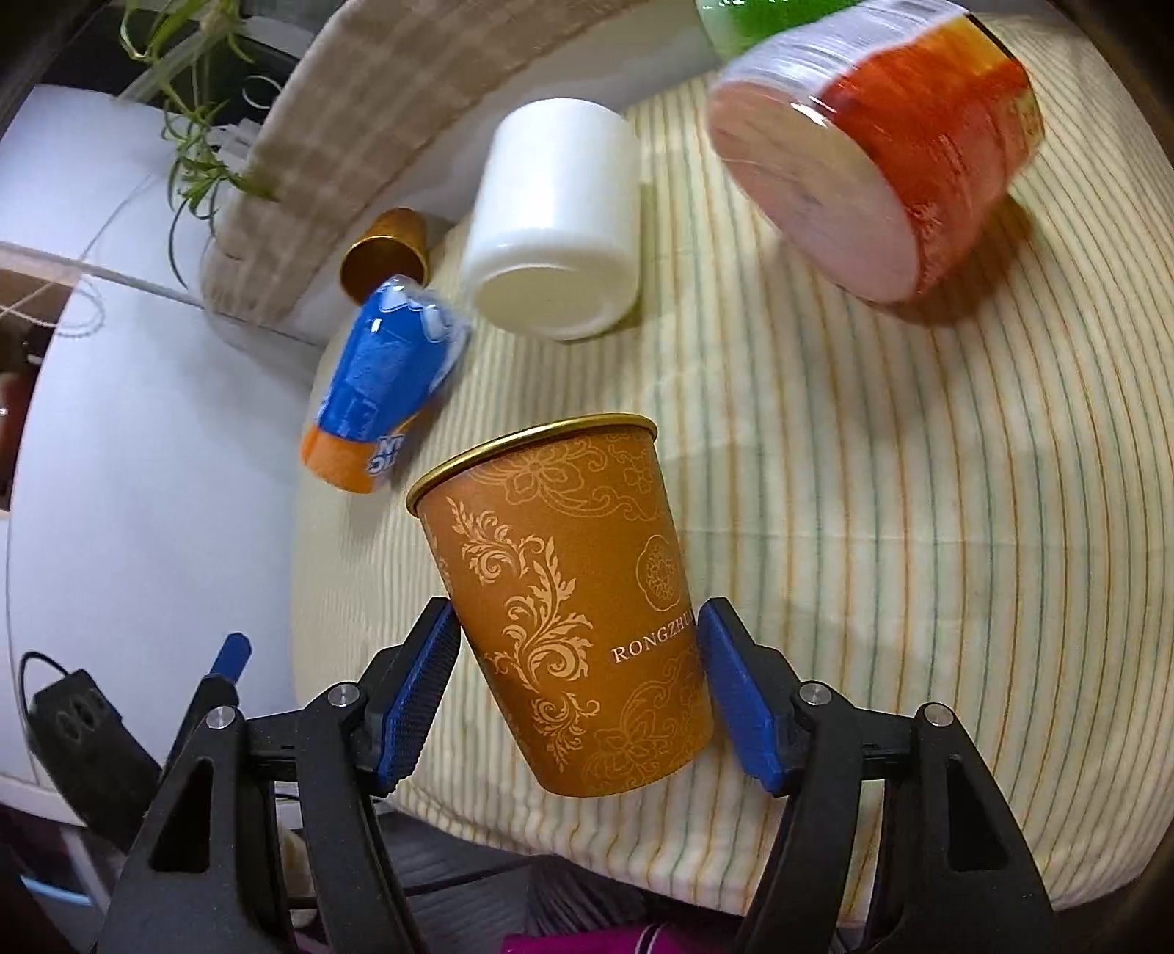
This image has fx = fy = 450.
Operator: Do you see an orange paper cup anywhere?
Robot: yes
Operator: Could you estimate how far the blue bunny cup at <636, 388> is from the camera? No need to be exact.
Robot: not in frame
